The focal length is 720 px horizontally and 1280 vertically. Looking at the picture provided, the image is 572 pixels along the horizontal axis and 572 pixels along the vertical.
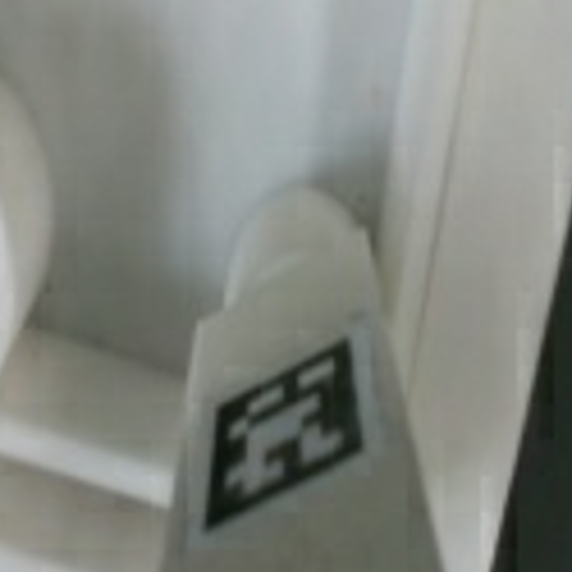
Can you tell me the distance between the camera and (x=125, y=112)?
144 mm

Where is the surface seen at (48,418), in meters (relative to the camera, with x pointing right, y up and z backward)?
(-0.045, -0.014, -0.136)

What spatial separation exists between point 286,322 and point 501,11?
0.144 ft

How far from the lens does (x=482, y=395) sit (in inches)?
5.03

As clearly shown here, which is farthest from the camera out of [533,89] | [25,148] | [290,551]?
[25,148]

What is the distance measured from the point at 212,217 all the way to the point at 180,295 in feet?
0.039

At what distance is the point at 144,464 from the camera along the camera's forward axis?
0.136m

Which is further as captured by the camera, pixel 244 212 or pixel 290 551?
pixel 244 212

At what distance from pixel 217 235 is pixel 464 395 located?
53 millimetres

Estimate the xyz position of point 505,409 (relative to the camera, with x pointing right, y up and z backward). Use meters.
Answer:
(0.039, -0.012, -0.128)

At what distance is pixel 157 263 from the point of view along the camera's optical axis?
0.150 meters

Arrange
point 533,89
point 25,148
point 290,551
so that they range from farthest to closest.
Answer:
point 25,148
point 533,89
point 290,551

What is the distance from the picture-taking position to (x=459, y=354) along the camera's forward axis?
127 mm

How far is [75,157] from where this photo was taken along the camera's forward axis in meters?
0.145

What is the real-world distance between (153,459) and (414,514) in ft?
0.248

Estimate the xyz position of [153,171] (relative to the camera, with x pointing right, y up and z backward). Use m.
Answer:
(-0.027, 0.013, -0.146)

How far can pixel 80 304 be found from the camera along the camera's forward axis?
5.93 inches

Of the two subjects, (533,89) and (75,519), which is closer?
(533,89)

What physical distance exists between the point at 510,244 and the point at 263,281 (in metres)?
0.042

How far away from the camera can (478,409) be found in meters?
0.128

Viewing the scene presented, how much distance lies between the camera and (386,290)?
135 mm

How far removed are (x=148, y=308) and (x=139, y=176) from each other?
16mm
